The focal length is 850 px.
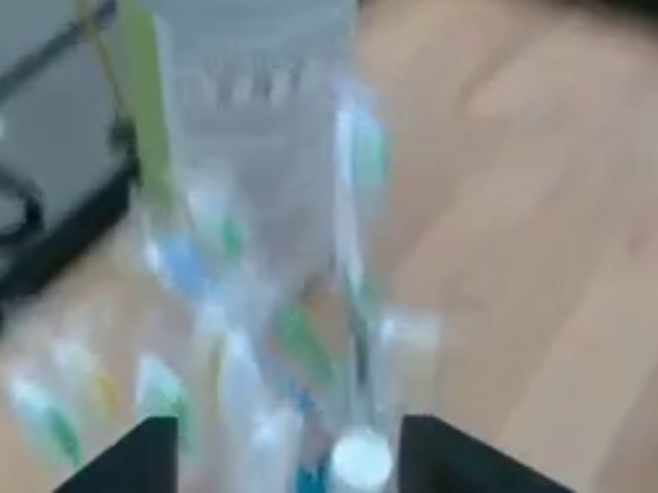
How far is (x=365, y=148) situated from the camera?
307mm

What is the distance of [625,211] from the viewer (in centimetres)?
53.5

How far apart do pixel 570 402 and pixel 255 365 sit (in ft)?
0.828

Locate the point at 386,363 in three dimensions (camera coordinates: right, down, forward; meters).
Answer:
(0.023, 0.050, 0.367)

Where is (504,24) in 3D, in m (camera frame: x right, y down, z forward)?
(0.126, -0.162, 0.660)

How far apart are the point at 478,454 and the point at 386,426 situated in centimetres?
27.4

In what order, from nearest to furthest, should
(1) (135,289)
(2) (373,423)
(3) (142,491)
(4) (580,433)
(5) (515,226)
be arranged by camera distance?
(3) (142,491), (2) (373,423), (4) (580,433), (1) (135,289), (5) (515,226)

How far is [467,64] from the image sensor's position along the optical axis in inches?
24.67

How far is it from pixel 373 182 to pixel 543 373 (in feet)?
0.624

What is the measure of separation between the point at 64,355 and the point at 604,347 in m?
0.319

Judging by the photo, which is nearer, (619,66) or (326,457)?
(326,457)

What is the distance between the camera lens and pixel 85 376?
0.771 ft

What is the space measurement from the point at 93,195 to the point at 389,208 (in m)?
0.179

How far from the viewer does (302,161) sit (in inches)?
15.80

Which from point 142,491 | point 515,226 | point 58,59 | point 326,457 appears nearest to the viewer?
point 142,491

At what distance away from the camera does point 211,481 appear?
0.238m

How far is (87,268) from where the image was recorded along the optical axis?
48.5 centimetres

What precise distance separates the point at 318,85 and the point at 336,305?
144mm

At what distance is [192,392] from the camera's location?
0.763 ft

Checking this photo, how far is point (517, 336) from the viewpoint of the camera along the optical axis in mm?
467

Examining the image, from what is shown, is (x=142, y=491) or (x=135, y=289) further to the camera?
(x=135, y=289)

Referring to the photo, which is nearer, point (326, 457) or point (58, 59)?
point (326, 457)

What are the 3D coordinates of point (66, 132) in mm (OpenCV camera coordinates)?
(-591, -257, 1868)
